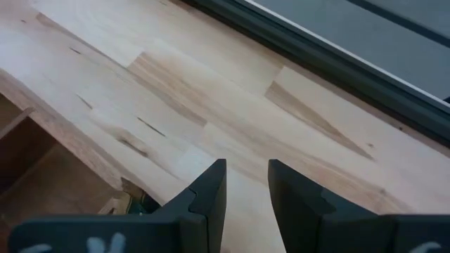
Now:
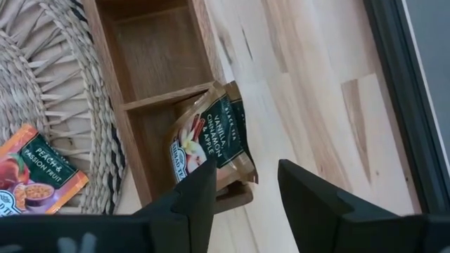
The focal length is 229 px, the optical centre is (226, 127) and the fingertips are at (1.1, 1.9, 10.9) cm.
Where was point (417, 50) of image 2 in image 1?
[301, 27]
